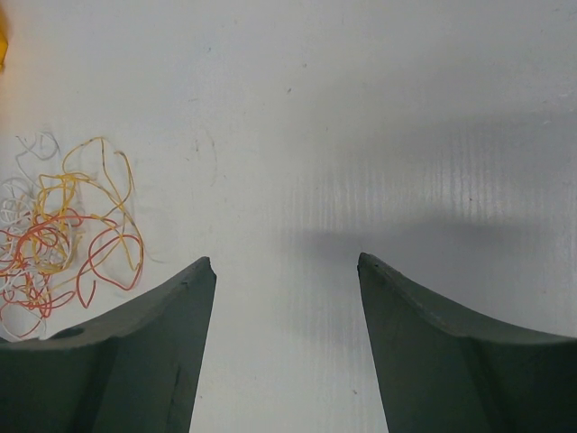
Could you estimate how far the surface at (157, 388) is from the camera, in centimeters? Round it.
8 cm or so.
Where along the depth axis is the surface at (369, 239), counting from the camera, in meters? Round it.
It's about 0.19 m away.
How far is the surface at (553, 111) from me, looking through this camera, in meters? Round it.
Maybe 0.15 m.
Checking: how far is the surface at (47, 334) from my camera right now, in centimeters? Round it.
The surface at (47, 334) sits about 42 cm away.
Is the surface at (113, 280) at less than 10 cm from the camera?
no
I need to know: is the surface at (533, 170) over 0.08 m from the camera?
yes
